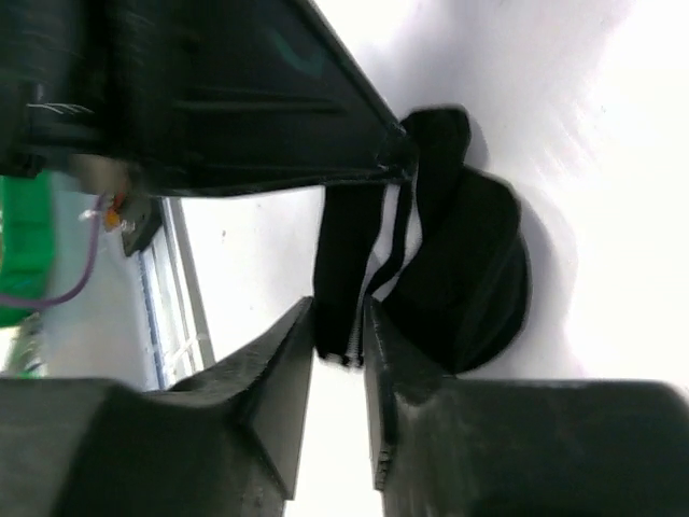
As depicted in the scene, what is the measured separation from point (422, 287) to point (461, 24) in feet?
0.29

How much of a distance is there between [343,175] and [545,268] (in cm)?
6.4

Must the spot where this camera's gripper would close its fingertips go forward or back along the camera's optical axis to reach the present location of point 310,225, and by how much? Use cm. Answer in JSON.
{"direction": "forward", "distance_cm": 5.1}

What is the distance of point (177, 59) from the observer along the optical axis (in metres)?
0.10

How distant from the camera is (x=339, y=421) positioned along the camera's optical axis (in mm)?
181

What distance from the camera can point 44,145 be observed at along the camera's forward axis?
0.08 meters

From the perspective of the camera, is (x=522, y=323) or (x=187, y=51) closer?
(x=187, y=51)

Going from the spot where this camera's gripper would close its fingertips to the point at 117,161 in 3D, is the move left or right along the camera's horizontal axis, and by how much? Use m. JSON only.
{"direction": "left", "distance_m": 0.051}

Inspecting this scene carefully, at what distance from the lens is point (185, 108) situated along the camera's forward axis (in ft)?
0.34

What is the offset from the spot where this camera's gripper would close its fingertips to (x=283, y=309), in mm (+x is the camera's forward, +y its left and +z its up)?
(65, 30, -8)

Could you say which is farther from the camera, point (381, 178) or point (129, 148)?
point (381, 178)

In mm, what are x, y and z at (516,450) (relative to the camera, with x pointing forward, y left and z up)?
(30, -12, -14)

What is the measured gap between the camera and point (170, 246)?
1.043ft

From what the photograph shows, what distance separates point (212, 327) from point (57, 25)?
211 mm

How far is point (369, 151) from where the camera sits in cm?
12.9

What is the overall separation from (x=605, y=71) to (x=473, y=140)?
4.0 centimetres

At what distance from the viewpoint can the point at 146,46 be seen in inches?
3.66

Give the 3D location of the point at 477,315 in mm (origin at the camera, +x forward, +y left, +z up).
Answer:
(119, -35, -17)

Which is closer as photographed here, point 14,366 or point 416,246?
point 416,246

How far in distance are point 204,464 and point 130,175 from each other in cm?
7.6

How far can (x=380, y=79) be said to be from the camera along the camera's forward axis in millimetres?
167

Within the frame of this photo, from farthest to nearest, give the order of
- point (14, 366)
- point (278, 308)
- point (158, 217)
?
point (14, 366) → point (158, 217) → point (278, 308)

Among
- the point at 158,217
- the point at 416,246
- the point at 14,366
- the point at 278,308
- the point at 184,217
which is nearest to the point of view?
the point at 416,246

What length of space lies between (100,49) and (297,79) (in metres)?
0.05

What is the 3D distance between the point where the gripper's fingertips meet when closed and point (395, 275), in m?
0.03

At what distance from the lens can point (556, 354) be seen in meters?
0.12

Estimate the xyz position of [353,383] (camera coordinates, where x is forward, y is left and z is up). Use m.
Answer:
(0.176, 0.000, -0.053)
